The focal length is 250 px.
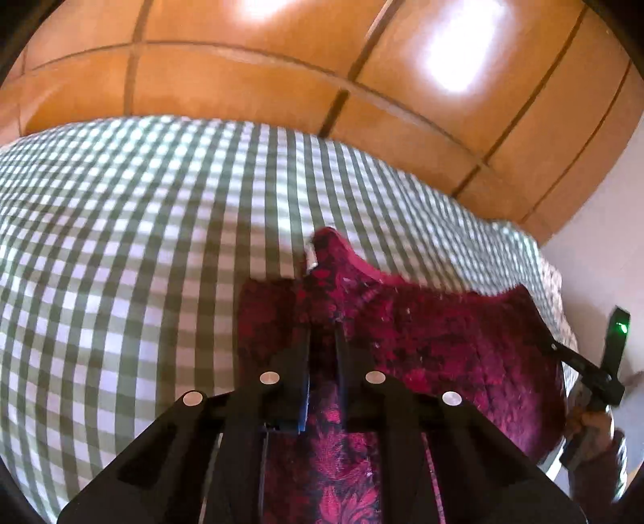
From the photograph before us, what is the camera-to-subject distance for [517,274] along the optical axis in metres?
0.551

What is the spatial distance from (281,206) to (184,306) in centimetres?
15.8

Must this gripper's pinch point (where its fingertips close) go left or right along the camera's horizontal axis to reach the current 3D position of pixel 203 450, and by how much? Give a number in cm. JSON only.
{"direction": "left", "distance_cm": 3.4}

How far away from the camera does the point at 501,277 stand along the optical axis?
47.8 cm

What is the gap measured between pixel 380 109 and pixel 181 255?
0.415 meters

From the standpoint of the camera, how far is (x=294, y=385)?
0.076 meters

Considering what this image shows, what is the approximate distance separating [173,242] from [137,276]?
0.154 ft

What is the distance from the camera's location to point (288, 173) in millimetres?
315

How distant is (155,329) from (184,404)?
0.405 ft

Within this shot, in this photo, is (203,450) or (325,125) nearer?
(203,450)

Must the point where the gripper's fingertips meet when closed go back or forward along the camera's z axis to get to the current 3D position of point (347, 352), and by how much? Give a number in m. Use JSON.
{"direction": "back", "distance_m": 0.035}

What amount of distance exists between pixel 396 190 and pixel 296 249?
260 millimetres

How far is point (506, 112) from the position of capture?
1.208 feet

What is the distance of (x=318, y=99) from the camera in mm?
358

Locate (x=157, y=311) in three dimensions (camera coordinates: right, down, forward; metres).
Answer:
(-0.128, 0.031, 0.160)

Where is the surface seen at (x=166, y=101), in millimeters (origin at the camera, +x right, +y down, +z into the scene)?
(-270, -291, 288)

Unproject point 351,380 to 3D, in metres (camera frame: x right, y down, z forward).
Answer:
(0.010, 0.038, 0.079)

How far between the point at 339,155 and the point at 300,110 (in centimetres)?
10.9

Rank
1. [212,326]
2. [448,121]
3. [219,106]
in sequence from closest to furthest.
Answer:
[212,326] < [219,106] < [448,121]

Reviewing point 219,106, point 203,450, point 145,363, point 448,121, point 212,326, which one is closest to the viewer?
point 203,450

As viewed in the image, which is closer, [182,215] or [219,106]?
[182,215]

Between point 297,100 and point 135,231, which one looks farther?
point 297,100

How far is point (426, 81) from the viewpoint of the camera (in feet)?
1.089

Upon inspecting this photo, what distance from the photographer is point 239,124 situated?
0.340 meters

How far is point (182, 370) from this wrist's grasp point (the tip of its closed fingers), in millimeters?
107

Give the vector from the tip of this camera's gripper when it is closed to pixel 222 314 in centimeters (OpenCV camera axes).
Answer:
(-7.9, -0.1, 5.3)

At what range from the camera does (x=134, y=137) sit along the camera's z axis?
0.237 metres
